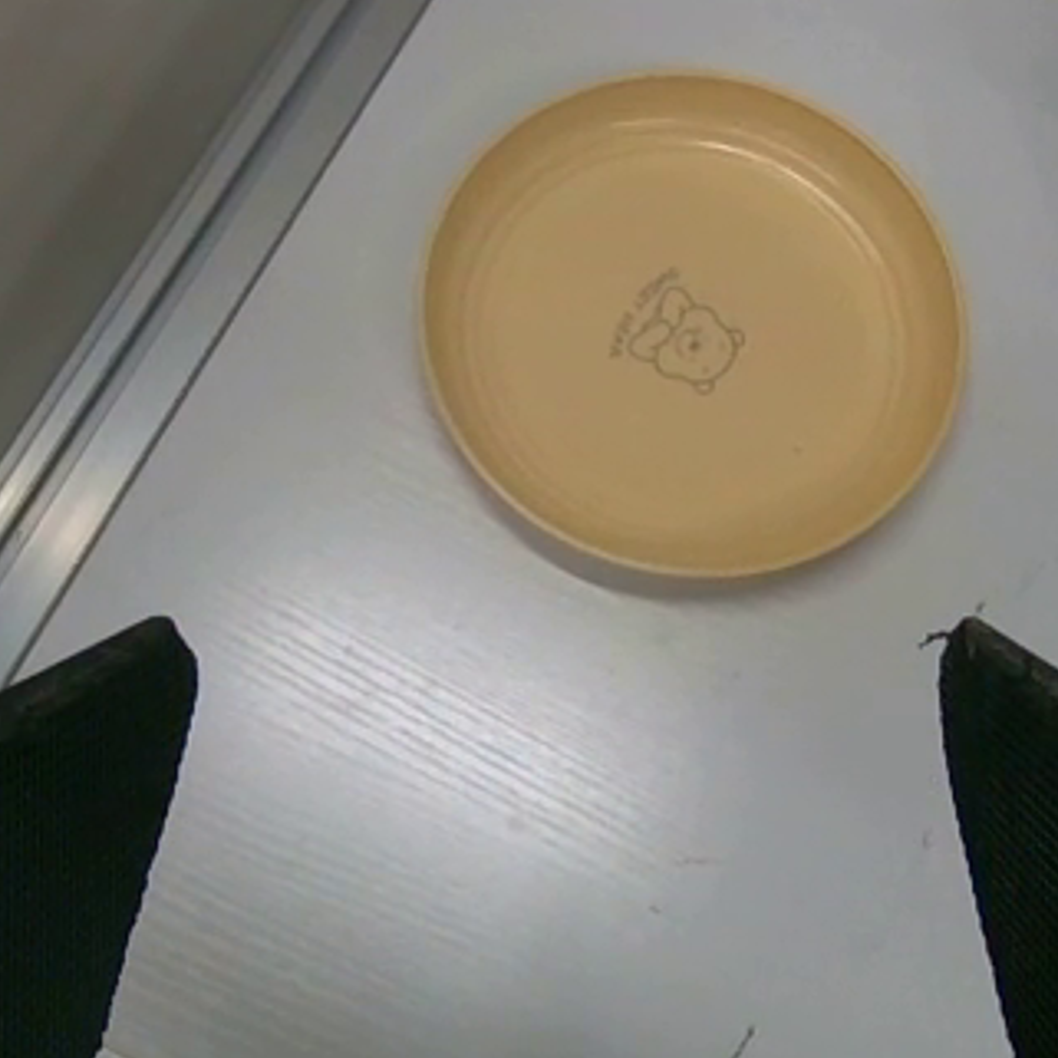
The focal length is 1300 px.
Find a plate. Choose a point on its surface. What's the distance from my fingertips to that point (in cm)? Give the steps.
Where the fingertips would meet: at (557, 635), depth ≈ 14.9 cm
Plate: at (693, 321), depth ≈ 48.2 cm
Forward = object depth - fingertip depth = 48.2 - 14.9 = 33.3 cm
Right of the fingertips ≈ 3.7 cm
Down from the fingertips ≈ -7.9 cm
Straight-line distance = sqrt(forward^2 + right^2 + down^2) = sqrt(33.3^2 + 3.7^2 + (-7.9)^2) = 34.4 cm
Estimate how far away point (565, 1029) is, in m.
0.410
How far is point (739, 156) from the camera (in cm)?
50.0
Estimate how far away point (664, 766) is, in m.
0.437
